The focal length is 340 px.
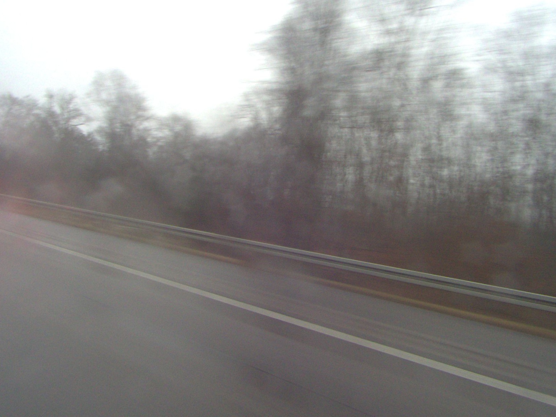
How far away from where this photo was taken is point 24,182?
8.94m

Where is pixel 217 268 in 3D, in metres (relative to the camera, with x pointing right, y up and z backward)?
(-1.66, -1.58, -9.27)

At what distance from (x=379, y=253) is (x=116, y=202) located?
4009cm

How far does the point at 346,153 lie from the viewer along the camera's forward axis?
2230 centimetres

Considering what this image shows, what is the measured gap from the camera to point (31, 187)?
29.9ft

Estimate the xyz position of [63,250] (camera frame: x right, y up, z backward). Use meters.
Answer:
(-5.50, -1.04, -8.58)

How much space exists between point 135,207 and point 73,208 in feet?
59.7

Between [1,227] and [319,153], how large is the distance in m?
21.3

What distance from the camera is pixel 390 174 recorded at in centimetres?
2686

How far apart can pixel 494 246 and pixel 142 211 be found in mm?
29593

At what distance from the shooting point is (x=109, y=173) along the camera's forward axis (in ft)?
158

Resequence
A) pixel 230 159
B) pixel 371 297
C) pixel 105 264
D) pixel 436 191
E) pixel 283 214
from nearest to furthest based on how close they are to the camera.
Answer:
pixel 105 264
pixel 371 297
pixel 230 159
pixel 283 214
pixel 436 191

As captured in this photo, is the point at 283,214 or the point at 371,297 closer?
the point at 371,297

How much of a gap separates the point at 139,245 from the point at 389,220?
64.5 ft

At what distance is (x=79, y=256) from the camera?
26.5 feet

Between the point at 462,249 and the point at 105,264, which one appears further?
the point at 462,249

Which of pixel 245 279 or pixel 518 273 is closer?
pixel 245 279

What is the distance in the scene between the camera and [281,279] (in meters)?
9.19

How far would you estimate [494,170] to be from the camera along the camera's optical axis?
91.4 feet

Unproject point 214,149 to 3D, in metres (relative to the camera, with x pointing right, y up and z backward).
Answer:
(-4.74, 4.20, -25.39)

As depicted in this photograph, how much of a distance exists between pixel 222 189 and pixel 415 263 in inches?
593

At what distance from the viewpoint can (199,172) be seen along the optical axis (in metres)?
28.5

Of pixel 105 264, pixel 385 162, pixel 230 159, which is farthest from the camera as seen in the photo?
pixel 230 159
